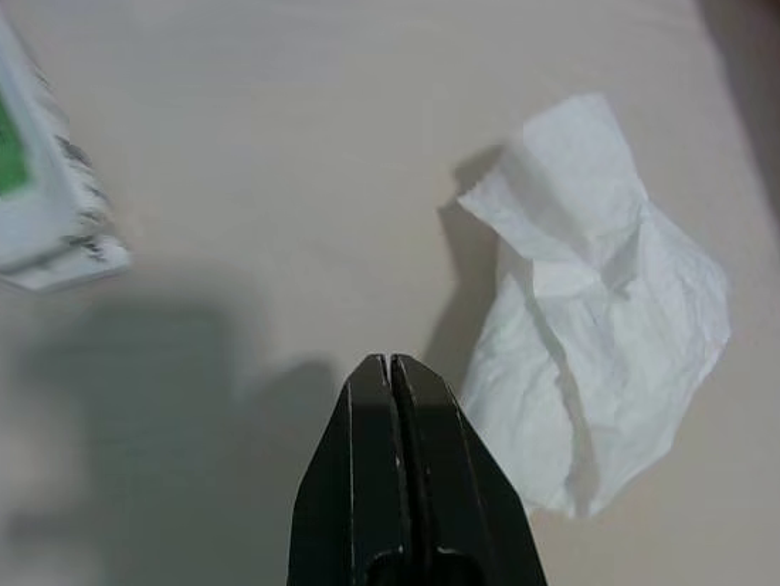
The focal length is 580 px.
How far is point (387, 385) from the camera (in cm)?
9.0
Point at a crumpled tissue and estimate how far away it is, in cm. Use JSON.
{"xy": [597, 348], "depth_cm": 13.9}
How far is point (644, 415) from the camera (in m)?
0.139
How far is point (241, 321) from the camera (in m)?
0.174
